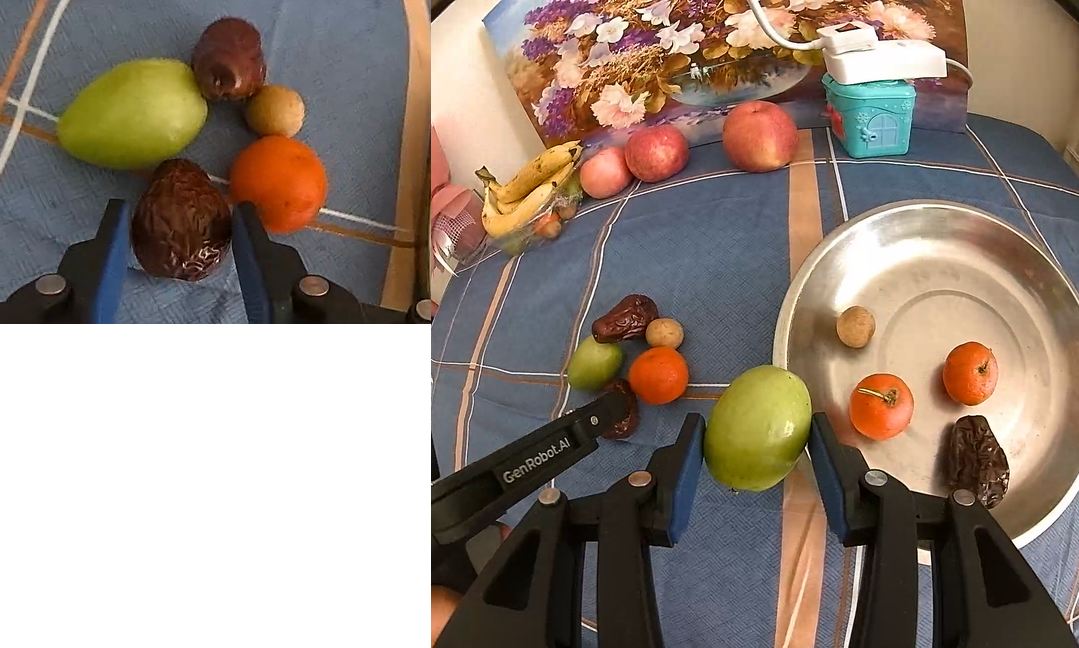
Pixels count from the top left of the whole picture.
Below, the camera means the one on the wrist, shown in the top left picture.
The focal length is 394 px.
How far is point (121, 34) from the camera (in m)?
0.170
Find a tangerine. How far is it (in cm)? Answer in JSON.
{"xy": [277, 184], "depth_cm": 13.5}
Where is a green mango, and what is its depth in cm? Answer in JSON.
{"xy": [134, 113], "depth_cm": 12.9}
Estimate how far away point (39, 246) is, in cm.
13.4
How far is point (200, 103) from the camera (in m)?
0.138
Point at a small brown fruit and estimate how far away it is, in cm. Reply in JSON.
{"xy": [273, 109], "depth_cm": 15.6}
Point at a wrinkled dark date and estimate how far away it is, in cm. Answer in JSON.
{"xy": [181, 227], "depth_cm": 12.4}
